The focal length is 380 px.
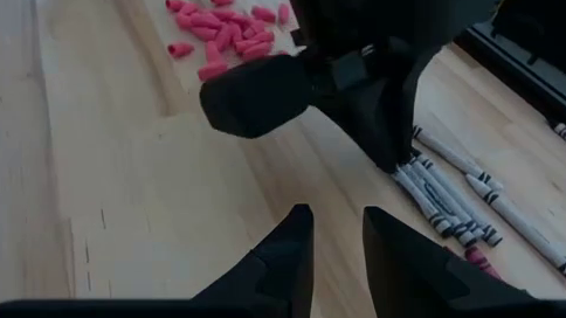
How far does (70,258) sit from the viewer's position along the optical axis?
0.203 m

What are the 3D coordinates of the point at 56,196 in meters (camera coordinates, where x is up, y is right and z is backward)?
(-0.022, -0.130, -0.227)

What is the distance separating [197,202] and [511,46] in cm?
229.7

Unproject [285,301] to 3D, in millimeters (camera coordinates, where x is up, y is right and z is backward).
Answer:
(-22, 1, -60)

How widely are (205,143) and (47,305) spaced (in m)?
0.234

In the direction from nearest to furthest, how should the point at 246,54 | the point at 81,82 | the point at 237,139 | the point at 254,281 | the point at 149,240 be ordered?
the point at 254,281 → the point at 149,240 → the point at 237,139 → the point at 81,82 → the point at 246,54

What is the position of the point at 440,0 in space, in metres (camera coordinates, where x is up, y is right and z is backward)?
(0.063, 0.063, -0.147)

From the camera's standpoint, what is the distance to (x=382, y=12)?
0.170 m

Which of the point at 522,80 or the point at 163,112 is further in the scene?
the point at 522,80

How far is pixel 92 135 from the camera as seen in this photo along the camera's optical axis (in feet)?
0.858

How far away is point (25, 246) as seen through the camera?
0.673 ft

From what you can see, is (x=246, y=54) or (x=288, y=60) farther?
(x=246, y=54)

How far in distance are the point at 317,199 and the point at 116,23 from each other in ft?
0.828

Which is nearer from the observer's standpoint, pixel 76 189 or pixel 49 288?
pixel 49 288

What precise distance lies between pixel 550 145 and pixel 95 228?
0.341 m

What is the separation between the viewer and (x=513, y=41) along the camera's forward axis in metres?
2.026

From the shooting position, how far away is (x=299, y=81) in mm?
177

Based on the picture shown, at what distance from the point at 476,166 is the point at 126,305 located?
278mm

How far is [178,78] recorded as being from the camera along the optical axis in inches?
12.20

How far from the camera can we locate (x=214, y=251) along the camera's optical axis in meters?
0.213

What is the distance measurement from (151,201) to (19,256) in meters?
0.068

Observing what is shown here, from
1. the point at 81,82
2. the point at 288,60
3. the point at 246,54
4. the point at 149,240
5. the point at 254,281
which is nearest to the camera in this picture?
the point at 254,281

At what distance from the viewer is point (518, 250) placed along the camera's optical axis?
0.232m
